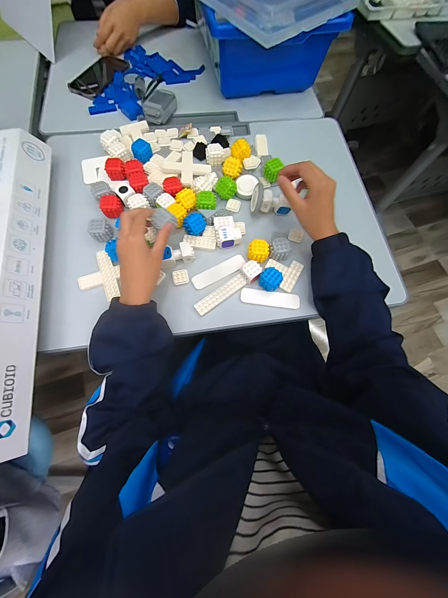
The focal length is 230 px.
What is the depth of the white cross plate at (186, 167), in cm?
48.3
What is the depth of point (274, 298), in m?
0.409
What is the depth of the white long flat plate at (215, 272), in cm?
42.3
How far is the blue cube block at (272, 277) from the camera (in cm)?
40.8
